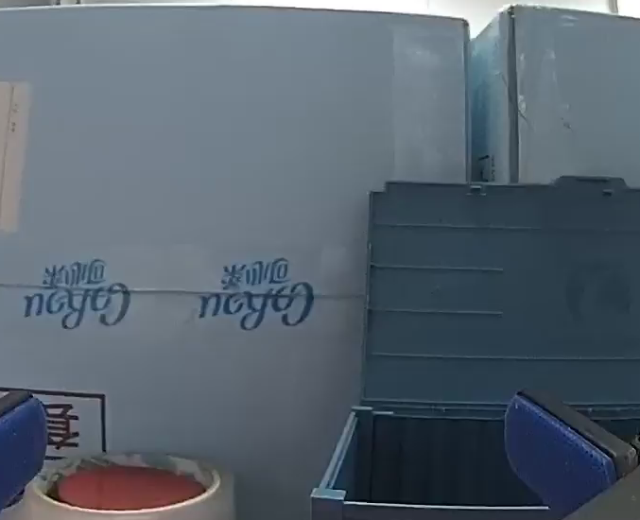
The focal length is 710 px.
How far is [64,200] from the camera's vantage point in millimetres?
319

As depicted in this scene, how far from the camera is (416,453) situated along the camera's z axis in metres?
0.273

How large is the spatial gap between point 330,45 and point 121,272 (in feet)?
0.479

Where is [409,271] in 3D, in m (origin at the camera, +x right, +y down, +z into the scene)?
(0.038, 0.005, 0.297)

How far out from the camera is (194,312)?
1.069 ft

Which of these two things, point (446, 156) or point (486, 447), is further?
point (446, 156)

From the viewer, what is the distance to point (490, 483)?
10.60 inches

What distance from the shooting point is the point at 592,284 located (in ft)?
0.946

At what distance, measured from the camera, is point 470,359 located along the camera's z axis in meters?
0.281

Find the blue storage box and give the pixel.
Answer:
[428,500]

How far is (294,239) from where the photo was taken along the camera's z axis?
32.7cm

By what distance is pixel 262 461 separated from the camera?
0.330 metres

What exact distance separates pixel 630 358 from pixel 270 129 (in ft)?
0.627

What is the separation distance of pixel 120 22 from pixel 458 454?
248 mm

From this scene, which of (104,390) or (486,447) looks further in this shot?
(104,390)

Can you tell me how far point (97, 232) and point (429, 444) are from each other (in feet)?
0.584

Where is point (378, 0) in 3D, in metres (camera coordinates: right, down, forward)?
(0.355, -1.508, 3.923)
